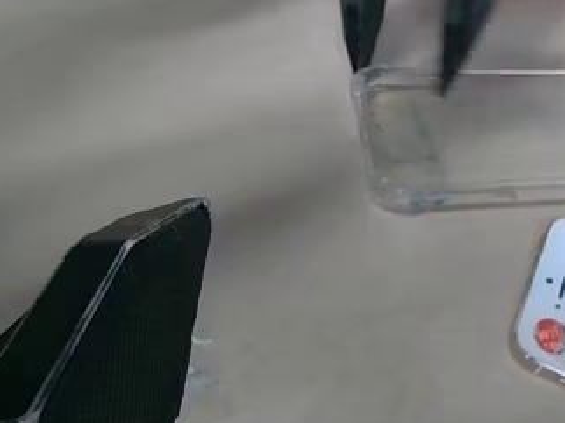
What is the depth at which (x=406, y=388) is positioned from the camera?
0.619ft

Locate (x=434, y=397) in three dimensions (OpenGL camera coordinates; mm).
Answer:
(41, -50, -187)

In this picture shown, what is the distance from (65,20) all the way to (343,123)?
11.5 centimetres

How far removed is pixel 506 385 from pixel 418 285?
3.8cm

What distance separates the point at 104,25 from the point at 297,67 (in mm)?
76

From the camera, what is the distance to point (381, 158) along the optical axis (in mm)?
237

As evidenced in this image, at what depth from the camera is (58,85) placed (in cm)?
25.2

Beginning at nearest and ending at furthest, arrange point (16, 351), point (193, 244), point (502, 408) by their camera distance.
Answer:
point (16, 351) < point (193, 244) < point (502, 408)

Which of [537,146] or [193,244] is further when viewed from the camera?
[537,146]

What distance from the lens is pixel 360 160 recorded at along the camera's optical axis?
236mm

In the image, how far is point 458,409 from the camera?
0.18 meters

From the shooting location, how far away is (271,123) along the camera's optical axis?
244 millimetres

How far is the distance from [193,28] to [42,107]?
0.209 feet

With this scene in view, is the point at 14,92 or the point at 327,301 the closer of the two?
the point at 327,301

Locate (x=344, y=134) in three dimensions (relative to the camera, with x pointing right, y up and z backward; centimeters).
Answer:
(2.2, 2.7, -24.2)

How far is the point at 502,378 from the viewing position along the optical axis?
19.1 cm

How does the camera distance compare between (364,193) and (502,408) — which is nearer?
(502,408)

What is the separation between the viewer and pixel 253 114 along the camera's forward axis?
0.25 metres

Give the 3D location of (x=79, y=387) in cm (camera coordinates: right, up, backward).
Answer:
(-1.8, -1.6, -6.6)

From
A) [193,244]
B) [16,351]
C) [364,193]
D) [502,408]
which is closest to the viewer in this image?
[16,351]

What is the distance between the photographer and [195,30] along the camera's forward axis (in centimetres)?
27.0

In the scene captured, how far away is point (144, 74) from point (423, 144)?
0.340 ft

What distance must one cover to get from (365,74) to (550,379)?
0.422 ft
